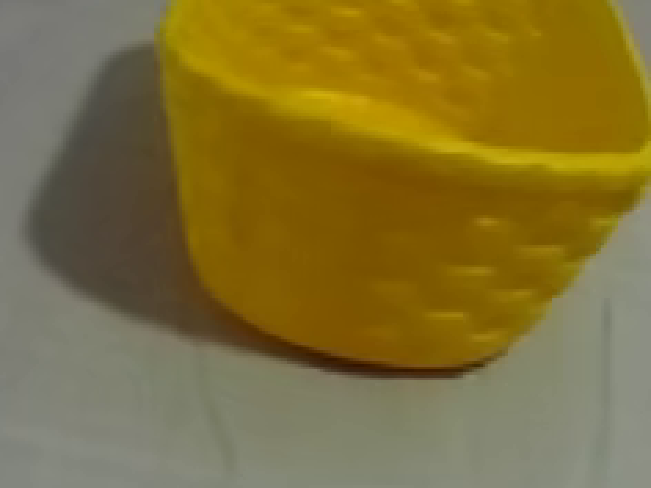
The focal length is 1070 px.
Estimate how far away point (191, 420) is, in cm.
39.4
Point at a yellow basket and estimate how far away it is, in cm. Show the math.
Pixel: (351, 213)
Opposite edges: (161, 55), (616, 218)
Span in pixels = √((616 - 161)² + (218 - 55)²) = 483 px
Physical span ≈ 17.4 cm
Distance = focal length · physical span / span in pixels = 1070 · 17.4 / 483 = 38.5 cm
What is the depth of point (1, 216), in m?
0.456
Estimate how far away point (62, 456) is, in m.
0.366
